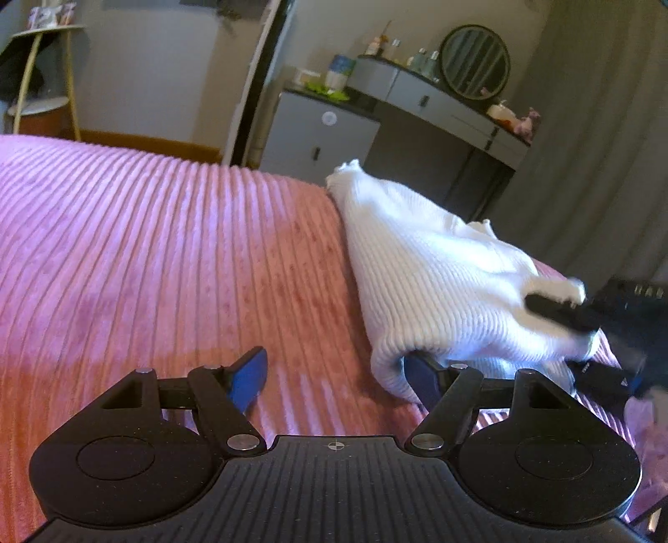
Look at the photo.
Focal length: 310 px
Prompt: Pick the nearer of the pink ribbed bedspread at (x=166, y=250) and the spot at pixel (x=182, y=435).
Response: The spot at pixel (x=182, y=435) is nearer.

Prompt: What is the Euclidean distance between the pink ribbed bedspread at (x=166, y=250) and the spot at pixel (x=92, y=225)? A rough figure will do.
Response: roughly 0.07 m

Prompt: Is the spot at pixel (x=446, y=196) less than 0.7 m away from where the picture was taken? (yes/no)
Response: No

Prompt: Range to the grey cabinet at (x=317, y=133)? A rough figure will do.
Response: Depth: 1.10 m.

